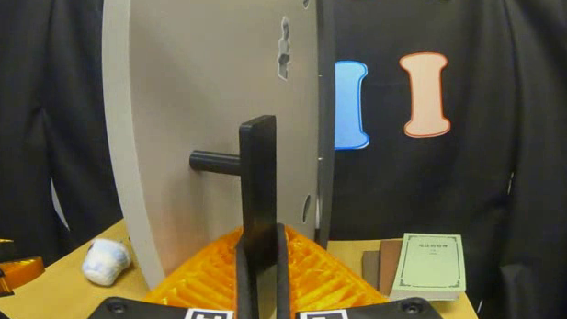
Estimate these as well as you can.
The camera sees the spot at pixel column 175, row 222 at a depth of 12.7 cm.
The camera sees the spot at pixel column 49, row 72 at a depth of 67.9 cm.
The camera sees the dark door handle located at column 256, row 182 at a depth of 12.8 cm.
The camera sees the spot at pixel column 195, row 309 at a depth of 7.9 cm.
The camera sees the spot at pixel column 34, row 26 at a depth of 57.1 cm.
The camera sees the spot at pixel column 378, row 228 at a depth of 99.8 cm.
